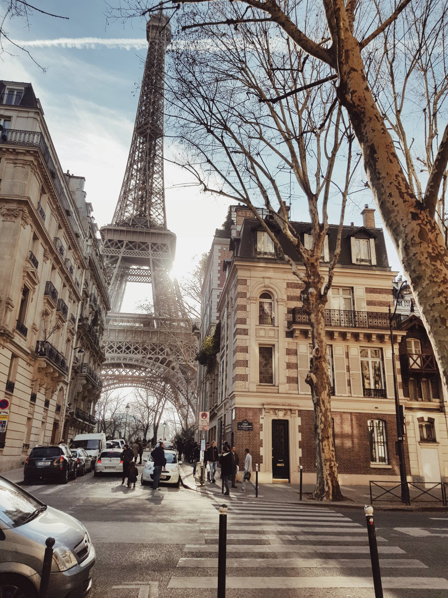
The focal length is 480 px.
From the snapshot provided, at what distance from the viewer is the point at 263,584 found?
590cm

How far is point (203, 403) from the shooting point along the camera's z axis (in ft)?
139

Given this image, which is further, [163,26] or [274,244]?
[274,244]

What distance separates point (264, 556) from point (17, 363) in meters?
19.6

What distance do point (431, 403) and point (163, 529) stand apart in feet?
66.8

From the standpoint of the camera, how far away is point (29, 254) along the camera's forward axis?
2414 cm

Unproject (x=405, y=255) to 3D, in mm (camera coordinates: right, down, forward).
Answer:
(1816, -436, 4762)

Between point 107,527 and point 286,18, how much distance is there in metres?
8.96

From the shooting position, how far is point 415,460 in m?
23.9

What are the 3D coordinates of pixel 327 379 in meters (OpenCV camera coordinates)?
(3.68, 2.87, 16.86)

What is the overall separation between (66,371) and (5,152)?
16265 millimetres

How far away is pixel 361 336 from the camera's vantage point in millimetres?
24672

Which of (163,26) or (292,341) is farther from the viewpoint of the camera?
(292,341)

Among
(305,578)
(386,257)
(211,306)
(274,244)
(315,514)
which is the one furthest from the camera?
(211,306)

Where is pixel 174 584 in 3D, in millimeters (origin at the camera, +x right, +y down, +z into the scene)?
(-599, 3463, 5773)

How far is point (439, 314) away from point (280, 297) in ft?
68.9

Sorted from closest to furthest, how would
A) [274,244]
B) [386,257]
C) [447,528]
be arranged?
[447,528] → [274,244] → [386,257]

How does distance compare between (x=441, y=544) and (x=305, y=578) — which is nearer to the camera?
(x=305, y=578)

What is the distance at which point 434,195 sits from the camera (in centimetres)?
493

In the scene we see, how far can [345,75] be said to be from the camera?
225 inches

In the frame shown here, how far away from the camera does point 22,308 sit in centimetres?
2462

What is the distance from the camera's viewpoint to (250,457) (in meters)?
19.8

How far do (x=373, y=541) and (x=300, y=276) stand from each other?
42.2 ft
